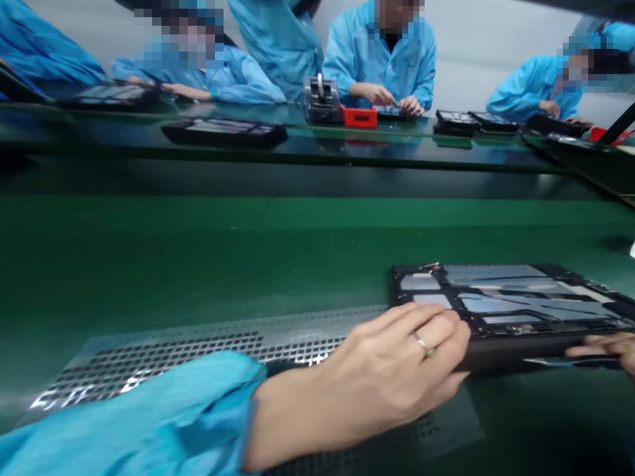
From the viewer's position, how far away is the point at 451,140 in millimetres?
737

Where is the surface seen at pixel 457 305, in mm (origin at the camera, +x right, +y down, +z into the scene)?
(115, 79, 152)

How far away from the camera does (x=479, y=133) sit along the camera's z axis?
27.66 inches

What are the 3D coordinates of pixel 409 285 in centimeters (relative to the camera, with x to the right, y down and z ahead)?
(9.2, 6.7, 20.5)

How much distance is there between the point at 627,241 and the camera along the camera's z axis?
20.2 centimetres

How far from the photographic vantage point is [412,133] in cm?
78.6

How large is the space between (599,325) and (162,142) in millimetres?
993

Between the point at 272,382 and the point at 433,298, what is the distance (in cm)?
13.3

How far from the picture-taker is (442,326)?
104mm

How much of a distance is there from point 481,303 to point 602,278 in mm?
297

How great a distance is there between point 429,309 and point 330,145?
974 millimetres

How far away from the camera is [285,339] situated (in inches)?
9.76

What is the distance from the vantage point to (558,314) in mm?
111

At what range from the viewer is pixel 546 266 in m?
0.192

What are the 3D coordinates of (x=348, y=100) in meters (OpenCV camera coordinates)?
(0.138, -0.813, 0.976)

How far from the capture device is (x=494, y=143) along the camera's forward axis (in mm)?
670
